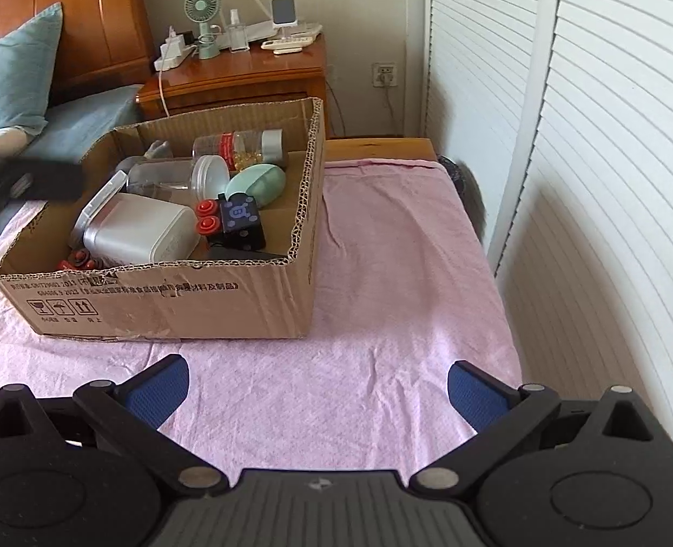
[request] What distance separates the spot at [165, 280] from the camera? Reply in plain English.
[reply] About 22.8 cm from the camera.
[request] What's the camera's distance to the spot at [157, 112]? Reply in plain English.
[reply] 87.9 cm from the camera.
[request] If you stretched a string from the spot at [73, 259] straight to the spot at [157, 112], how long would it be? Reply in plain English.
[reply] They're about 74.3 cm apart.
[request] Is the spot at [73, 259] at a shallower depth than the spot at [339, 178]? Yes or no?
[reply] Yes
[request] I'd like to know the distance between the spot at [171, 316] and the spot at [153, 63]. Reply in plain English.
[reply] About 104.4 cm apart.
